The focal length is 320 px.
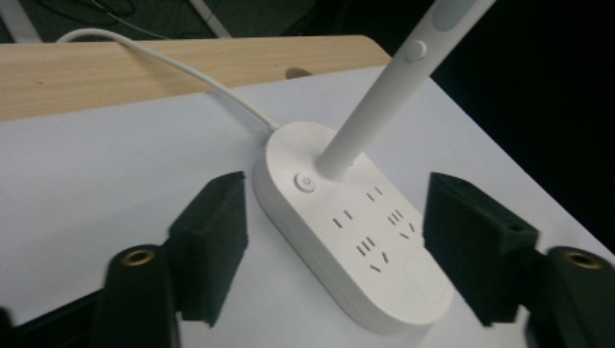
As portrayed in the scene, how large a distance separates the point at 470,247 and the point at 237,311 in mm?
147

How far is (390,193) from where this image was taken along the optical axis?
258 mm

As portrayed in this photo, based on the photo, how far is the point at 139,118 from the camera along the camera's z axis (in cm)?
23.2

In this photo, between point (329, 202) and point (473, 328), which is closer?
point (329, 202)

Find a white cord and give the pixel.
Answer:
(182, 68)

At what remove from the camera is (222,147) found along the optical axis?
0.249 metres

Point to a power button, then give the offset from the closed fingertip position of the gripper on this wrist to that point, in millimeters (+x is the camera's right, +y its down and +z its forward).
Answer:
[303, 181], offset (-12, -2, 108)

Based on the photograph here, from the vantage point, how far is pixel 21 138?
0.187 meters

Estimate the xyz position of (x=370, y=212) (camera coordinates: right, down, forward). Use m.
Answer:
(0.047, 0.028, 0.235)

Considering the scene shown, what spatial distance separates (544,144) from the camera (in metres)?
0.654

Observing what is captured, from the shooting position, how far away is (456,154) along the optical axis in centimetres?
41.3

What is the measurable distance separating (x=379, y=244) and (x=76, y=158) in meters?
0.205

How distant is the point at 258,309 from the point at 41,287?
4.34 inches

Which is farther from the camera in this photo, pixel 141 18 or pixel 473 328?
pixel 141 18

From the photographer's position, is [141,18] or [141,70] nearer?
[141,70]

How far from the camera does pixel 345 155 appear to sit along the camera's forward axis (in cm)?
21.8

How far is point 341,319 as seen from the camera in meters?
0.209

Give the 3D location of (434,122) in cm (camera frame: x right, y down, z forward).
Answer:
(17.7, -7.3, 44.0)

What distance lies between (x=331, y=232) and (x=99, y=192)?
14.6 cm
